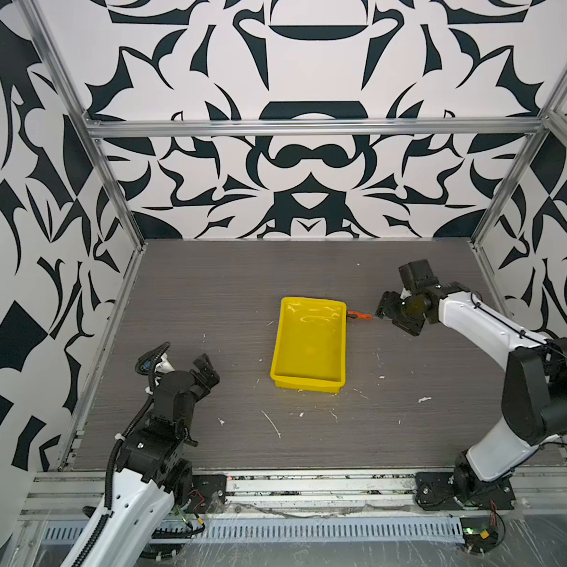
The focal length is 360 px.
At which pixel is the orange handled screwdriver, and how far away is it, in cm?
(352, 314), 101.5 cm
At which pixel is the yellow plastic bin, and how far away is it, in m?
(309, 346), 0.988 m
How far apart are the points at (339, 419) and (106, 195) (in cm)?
93.3
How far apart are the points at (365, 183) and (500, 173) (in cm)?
40.0
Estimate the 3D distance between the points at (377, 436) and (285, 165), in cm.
78.2
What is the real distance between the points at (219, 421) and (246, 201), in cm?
66.9
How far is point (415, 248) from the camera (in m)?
1.26
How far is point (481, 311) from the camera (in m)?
0.59
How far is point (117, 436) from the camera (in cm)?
59.4
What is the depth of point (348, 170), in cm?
108.3
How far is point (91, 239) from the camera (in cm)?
101.3
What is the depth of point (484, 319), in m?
0.57
